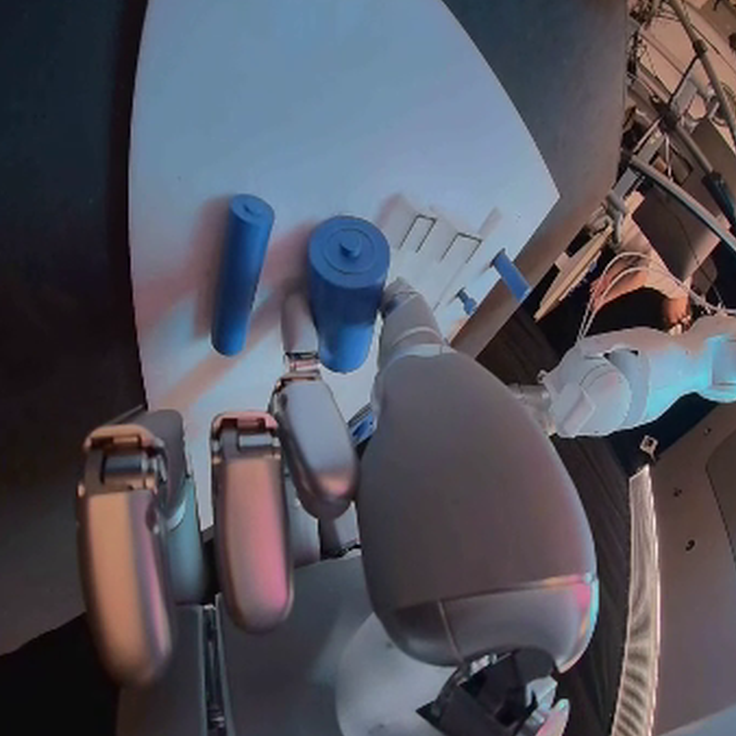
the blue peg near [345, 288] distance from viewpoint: 10.6 cm
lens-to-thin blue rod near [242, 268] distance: 8.6 cm
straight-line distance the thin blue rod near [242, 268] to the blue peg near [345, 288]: 3.7 cm
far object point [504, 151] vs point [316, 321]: point [504, 151]
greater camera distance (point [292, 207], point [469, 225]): point [469, 225]
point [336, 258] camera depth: 10.7 cm
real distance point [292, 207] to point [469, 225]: 14.3 cm
